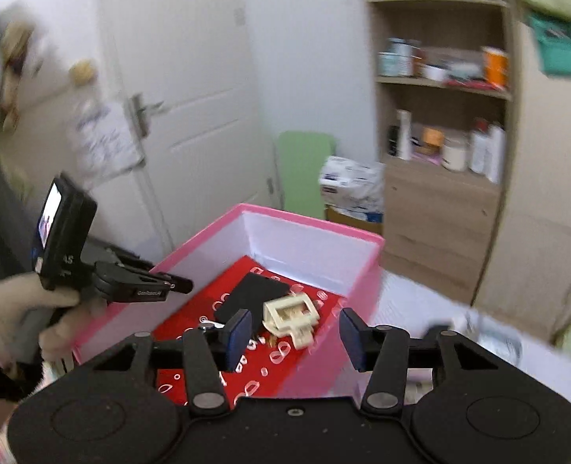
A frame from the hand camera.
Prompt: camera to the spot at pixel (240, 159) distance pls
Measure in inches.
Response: 65.0 in

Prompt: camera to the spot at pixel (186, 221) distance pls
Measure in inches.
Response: 58.1 in

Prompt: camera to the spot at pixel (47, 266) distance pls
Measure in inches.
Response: 7.3 in

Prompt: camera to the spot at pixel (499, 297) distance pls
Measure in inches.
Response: 35.1 in

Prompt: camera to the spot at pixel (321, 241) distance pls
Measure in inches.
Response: 13.9 in

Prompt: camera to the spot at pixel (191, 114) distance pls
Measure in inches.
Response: 52.1 in

